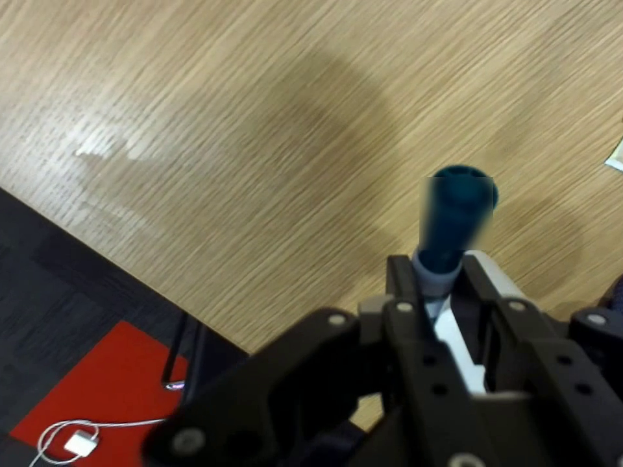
Which is nearer to us in this shot, the dark green marker at (451, 223) or the point at (118, 318)?
=> The dark green marker at (451, 223).
What's the depth to the point at (407, 376)? No need to be exact.
=> About 9 cm.
distance camera the point at (233, 147)
No need to be exact.
=> About 34 cm.
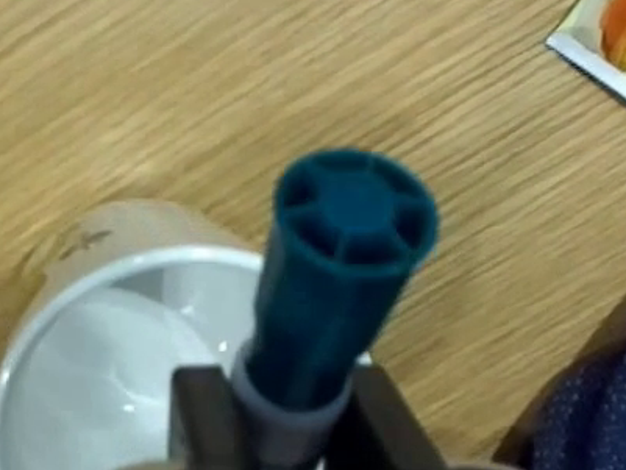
Which is nearer to us in this shot, the point at (561, 39) or the marker at (323, 322)?
=> The marker at (323, 322).
What's the depth to the point at (403, 13)? No need to be exact.
=> About 35 cm.
distance camera the point at (448, 99)
No need to be exact.
=> About 36 cm.
